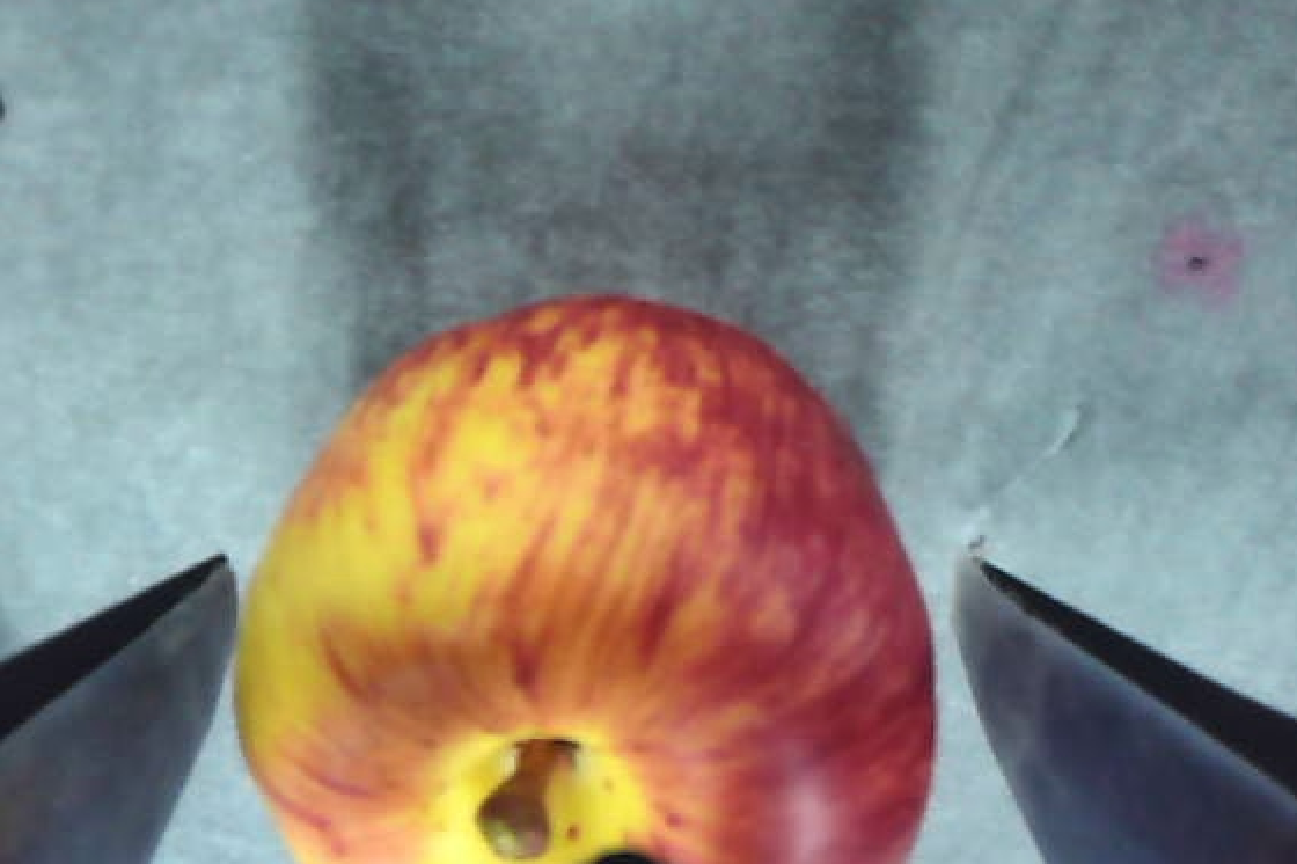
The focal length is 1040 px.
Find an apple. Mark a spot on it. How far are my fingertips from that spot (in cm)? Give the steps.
Where the fingertips would meet: pixel (608, 585), depth ≈ 13.4 cm
Apple: pixel (582, 601), depth ≈ 8.5 cm
Forward = object depth − fingertip depth = 8.5 − 13.4 = -4.9 cm
Right of the fingertips ≈ -0.2 cm
Down from the fingertips ≈ -0.8 cm
Total distance = √(forward² + right² + down²) = √((-4.9)² + (-0.2)² + (-0.8)²) = 5.0 cm
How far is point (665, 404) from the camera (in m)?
0.097
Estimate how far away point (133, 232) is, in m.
0.147
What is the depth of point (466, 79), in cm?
13.6
